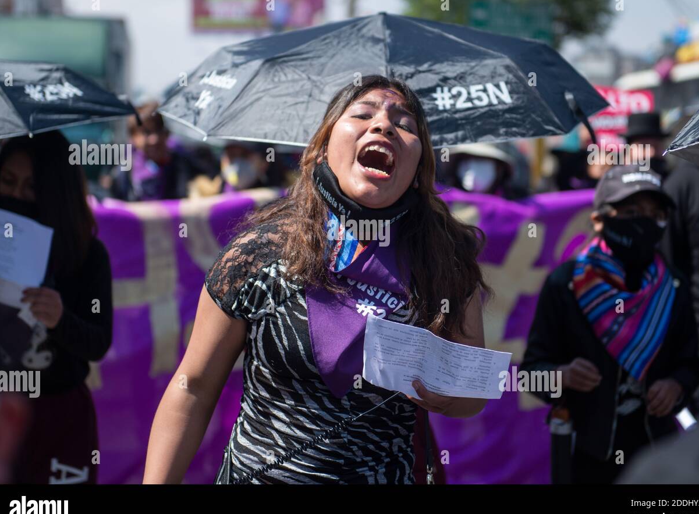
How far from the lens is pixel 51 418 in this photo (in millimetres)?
3263

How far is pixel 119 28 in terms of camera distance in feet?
46.4

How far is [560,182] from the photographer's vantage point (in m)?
7.35

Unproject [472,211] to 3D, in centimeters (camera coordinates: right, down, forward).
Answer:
(78, -29, 535)

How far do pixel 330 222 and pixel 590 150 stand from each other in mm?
3734

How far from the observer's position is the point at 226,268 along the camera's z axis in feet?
7.53

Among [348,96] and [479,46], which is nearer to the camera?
[348,96]

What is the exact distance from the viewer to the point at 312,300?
2247mm

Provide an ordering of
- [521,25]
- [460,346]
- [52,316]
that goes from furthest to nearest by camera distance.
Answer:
[521,25] → [52,316] → [460,346]

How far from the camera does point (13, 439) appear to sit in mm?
1037

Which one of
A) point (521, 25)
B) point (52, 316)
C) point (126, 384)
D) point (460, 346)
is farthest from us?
point (521, 25)

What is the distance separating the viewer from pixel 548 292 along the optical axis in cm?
358

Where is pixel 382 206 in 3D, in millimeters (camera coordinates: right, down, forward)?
(91, -142, 2361)

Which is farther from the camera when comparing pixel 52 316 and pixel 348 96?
pixel 52 316

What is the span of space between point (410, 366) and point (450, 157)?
5.07 metres

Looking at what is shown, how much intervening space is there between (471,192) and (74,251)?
361 centimetres

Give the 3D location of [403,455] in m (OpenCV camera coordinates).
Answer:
(0.15, 0.56, 2.38)

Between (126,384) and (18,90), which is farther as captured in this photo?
(126,384)

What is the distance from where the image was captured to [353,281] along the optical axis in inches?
90.6

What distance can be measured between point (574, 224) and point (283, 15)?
147 ft

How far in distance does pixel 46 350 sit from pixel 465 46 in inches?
78.6
